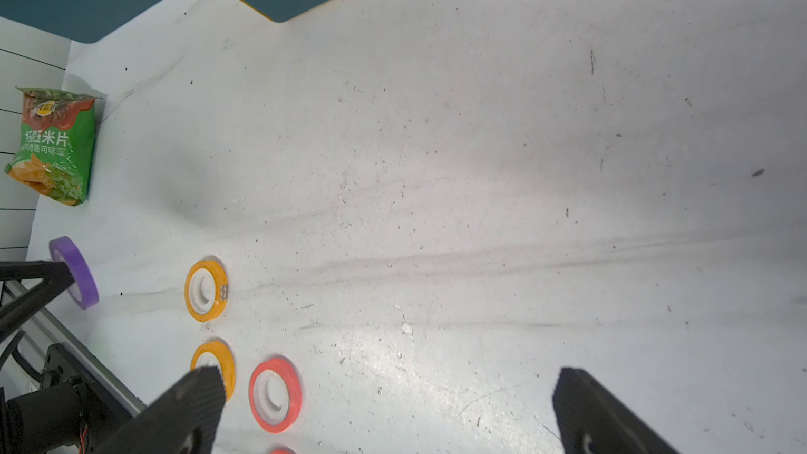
Can you say whether the gripper must move left to come in line with the red tape roll located at x=276, y=365, which is not moving? Format: JSON
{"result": true}
If the gripper's fingertips can travel only 50 centimeters, is the orange-yellow tape roll located at x=203, y=314 within reach? Format: JSON
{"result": true}
If the purple roll located at x=83, y=292 marks the destination, how far should the red tape roll located at x=276, y=365 travel left/right, up/down and forward/back as the camera sees it? Report lengths in centimetres. A rough figure will do. Positive means left and down and forward. Format: JSON
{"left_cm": 11, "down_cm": -8, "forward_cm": -6}
